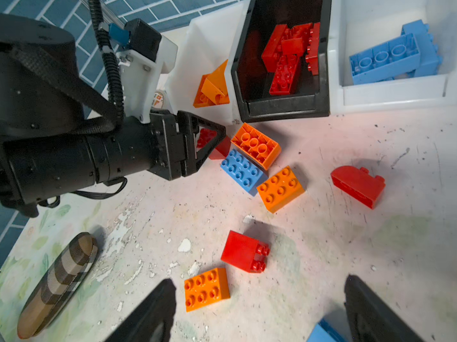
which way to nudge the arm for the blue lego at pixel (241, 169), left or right left
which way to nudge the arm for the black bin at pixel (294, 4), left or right right
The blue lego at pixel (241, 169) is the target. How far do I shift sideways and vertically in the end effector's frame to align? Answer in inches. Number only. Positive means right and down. -0.7, 2.0
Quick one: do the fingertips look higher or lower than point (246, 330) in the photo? higher
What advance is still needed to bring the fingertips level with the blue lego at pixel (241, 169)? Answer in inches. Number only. 7.6
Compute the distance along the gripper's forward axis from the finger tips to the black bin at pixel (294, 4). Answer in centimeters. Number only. 32.8
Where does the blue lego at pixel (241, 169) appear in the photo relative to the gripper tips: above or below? above
